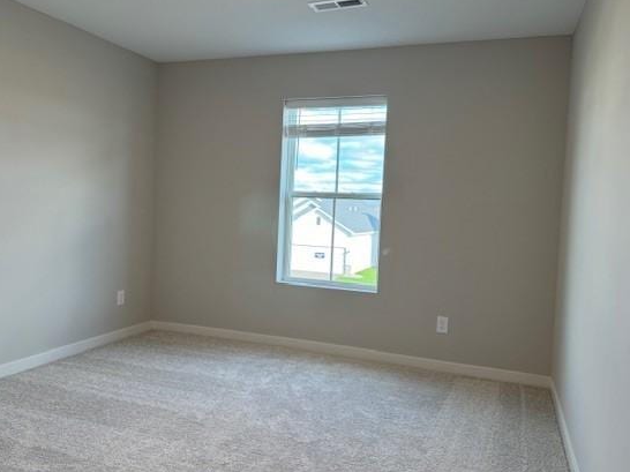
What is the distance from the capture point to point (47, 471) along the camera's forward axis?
2.22 m

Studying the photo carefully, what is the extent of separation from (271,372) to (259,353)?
1.52ft

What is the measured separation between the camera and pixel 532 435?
282 centimetres

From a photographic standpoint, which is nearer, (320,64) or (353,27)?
(353,27)

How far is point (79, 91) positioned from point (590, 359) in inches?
150

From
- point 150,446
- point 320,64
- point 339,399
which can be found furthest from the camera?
point 320,64

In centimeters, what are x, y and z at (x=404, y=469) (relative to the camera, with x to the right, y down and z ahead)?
(43, 111, 241)

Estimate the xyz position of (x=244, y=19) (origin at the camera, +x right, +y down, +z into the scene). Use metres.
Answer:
(-0.49, -1.51, 3.48)

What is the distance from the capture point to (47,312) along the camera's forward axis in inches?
147

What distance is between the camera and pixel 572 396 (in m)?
2.64

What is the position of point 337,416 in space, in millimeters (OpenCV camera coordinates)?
(133, 1071, 2998)

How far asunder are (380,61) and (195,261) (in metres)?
2.40

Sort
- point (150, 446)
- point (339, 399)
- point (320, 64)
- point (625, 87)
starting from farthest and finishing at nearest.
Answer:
point (320, 64) → point (339, 399) → point (150, 446) → point (625, 87)

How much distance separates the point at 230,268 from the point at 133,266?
89 cm

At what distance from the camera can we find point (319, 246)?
437cm

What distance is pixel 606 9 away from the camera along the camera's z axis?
231cm

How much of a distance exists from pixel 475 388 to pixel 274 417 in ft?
4.91

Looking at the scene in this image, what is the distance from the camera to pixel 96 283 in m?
4.18

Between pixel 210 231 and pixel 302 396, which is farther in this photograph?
pixel 210 231

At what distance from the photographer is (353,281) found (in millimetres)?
4253

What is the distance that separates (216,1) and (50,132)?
1560 mm

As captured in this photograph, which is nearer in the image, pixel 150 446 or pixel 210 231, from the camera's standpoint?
pixel 150 446

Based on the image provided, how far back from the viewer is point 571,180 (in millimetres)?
3195
